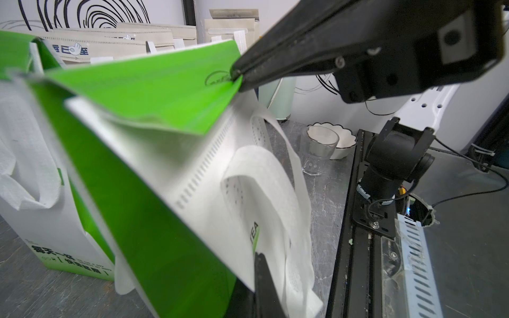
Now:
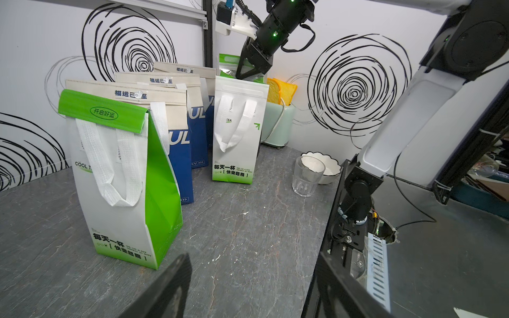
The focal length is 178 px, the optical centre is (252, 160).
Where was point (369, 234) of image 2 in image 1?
[399, 216]
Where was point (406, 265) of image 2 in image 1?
[452, 253]
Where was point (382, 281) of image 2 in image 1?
[425, 278]
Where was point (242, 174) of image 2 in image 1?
hidden
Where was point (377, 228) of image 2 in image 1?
[407, 207]
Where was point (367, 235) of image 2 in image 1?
[397, 217]
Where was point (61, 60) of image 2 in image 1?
out of view
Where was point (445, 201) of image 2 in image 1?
[486, 169]
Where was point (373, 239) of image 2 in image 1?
[405, 221]
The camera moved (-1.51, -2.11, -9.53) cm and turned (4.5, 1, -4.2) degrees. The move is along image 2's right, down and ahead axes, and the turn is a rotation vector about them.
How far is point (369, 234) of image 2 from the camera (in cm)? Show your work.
Same point in image 1: (399, 216)
Lens distortion: small
Without the rotation = (399, 216) rotated by (-4.5, -1, 4.2) degrees = (393, 242)
Shift in x = 393 - 369 = 24 px
Pixels from centre = 393 - 252 = 141 px
Depth = (focal length * move right - pixels from centre * move ahead) / shift = (178 * (-1.51) - 141 * (-9.53)) / 24 = (-268.78 - (-1343.73)) / 24 = 1074.95 / 24 = 44.8 cm
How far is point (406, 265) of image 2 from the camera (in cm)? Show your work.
Same point in image 1: (452, 253)
Lens distortion: small, but non-square pixels can throw off triangulation
Depth ≈ 38.3 cm
